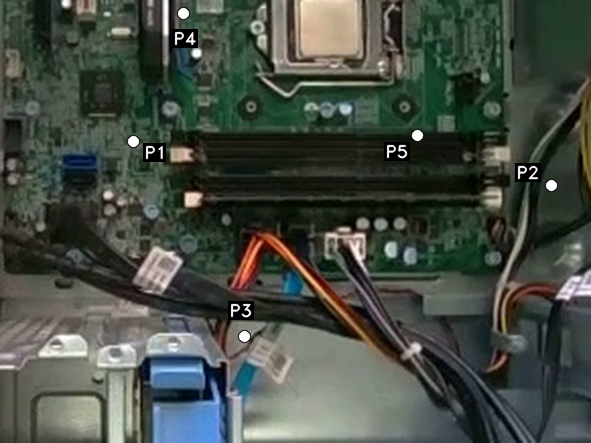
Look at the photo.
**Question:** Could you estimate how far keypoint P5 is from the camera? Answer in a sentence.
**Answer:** From the lens, keypoint P5 is about 399 mm away.

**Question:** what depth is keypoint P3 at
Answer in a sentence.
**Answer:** The depth at keypoint P3 is 349 mm.

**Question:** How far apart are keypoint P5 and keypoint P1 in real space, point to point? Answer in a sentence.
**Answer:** From keypoint P5 to keypoint P1 it is 136 mm.

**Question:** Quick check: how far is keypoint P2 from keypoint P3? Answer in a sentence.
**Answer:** The actual distance between keypoint P2 and keypoint P3 is close to 180 mm.

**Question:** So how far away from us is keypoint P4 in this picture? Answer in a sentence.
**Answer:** Keypoint P4 is at a depth of 385 mm.

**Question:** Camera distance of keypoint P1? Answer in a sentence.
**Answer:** The z-distance from the camera to keypoint P1 is 379 mm.

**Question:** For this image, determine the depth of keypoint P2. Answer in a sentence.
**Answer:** The distance from the camera to keypoint P2 is 426 mm.

